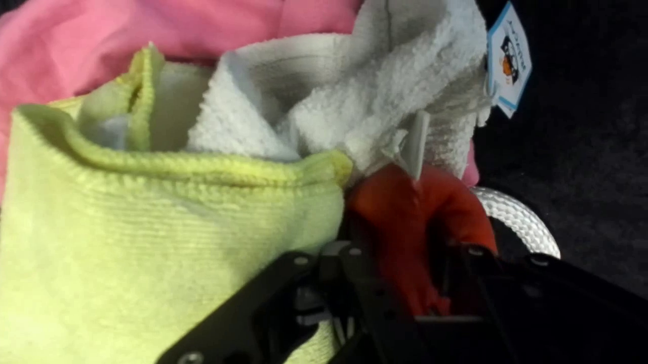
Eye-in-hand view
**The white terry cloth @ (394,95) — depth? (Unit: cm) Digits only.**
13.4

**Can you tell if the pale yellow-green square cloth @ (167,252) is closer to the camera than pixel (528,148)? (yes/no)**
yes

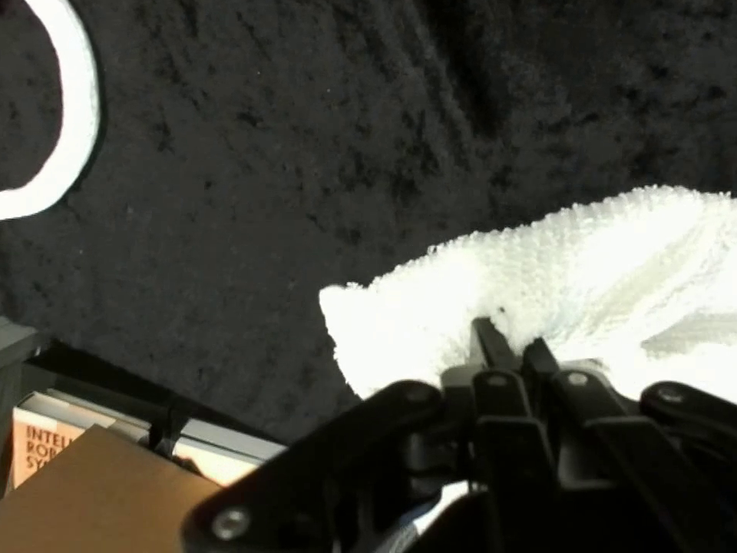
**Pixel (711,173) — depth? (Unit: cm) Digits only.**
21.8

**Can you tell if pixel (104,518) is closer to the camera than the white towel @ (584,262)? (yes/no)**
no

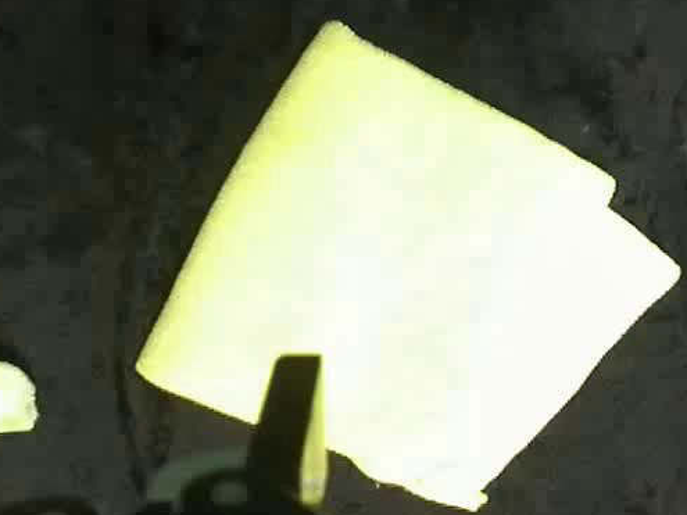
**The folded yellow-green cloth @ (403,260) — depth? (Unit: cm) Digits only.**
42.6

**Can you tell if pixel (325,292) is closer to the camera than pixel (658,393)? (yes/no)**
yes

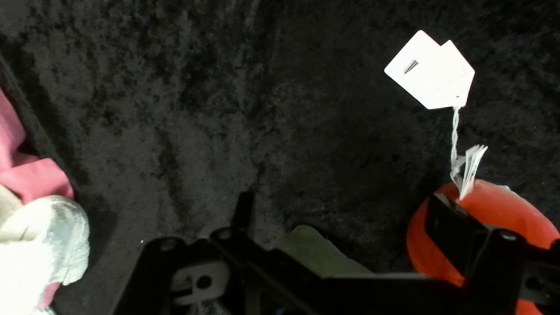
**Pixel (148,229) — depth? (Unit: cm) Digits only.**
25.9

**Can you tell if pixel (149,264) is closer to the camera than pixel (409,197)? (yes/no)**
yes

